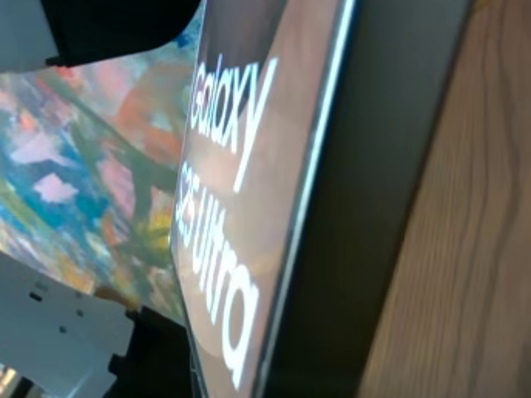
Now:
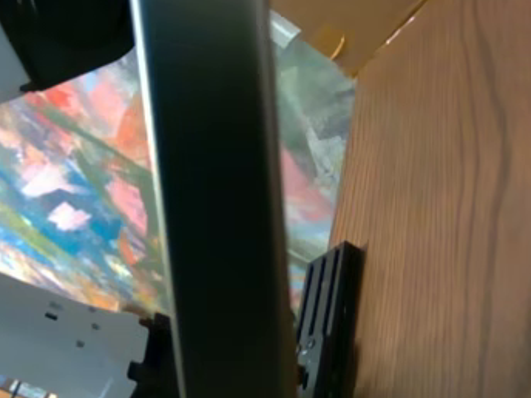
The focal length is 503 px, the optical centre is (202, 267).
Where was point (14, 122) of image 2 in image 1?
[13, 85]
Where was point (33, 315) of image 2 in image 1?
[17, 294]
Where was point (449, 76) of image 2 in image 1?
[465, 106]
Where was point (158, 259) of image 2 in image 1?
[140, 245]
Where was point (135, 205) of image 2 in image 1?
[125, 187]
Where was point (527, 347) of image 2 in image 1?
[516, 393]
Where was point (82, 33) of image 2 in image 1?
moved
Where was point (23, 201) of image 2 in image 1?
[11, 166]
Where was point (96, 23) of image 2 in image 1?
moved
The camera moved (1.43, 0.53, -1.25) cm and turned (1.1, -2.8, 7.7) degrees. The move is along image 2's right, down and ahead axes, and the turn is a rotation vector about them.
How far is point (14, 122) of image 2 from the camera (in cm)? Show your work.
In image 1: (13, 85)
Lens distortion: small
With the camera's turn undone = (13, 85) rotated by (-1.1, 2.8, -7.7) degrees = (20, 124)
Disparity in x = 20 − 14 = 6 px, too small to triangulate
Depth ≈ 108.6 cm
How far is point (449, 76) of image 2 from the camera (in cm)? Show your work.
In image 1: (465, 106)
Lens distortion: small
With the camera's turn undone = (465, 106) rotated by (-1.1, 2.8, -7.7) degrees = (471, 76)
Disparity in x = 471 − 449 = 22 px
Pixels from centre = 471 − 202 = 269 px
Depth = (focal length × move right − pixels from centre × move ahead) ÷ disparity = (503 × 1.43 − 269 × (-1.25)) ÷ 22 = (719.29 − (-336.25)) ÷ 22 = 1055.54 ÷ 22 = 48.0 cm
